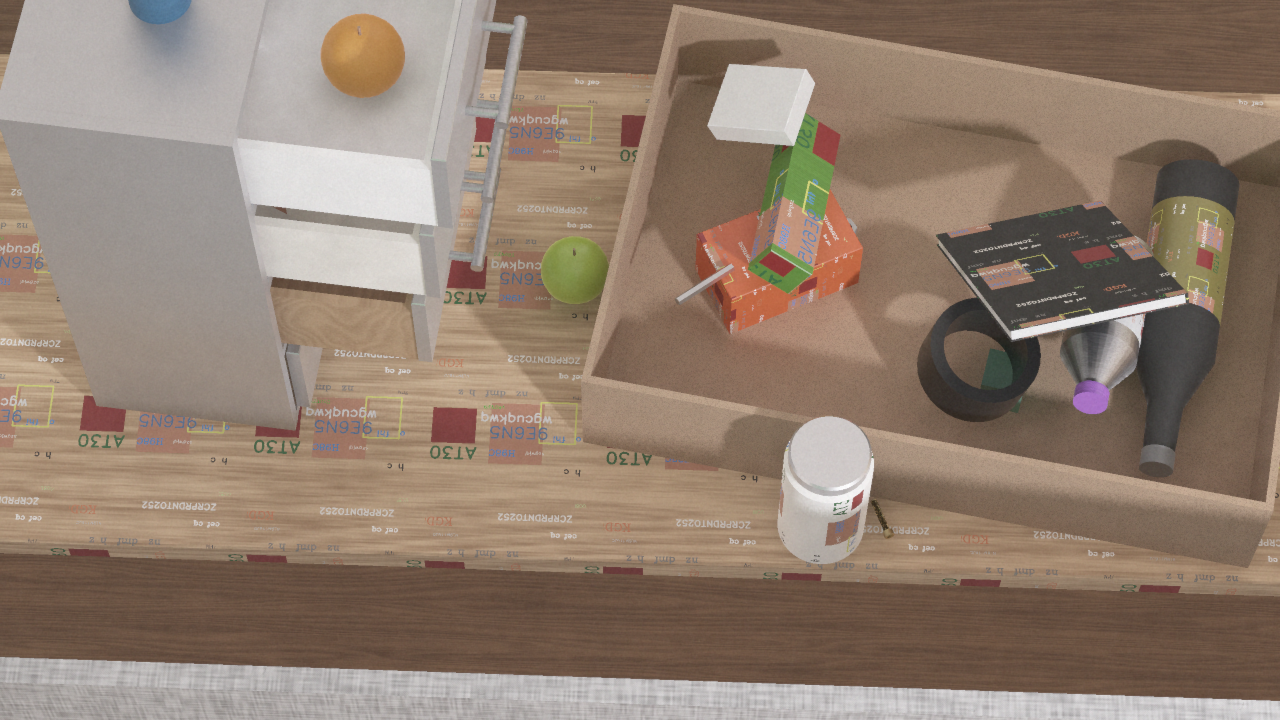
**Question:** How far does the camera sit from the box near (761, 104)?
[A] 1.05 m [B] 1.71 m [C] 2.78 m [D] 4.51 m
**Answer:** [C] 2.78 m

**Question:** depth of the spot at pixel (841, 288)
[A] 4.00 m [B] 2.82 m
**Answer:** [B] 2.82 m

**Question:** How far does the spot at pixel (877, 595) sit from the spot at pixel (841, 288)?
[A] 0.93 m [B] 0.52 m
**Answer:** [A] 0.93 m

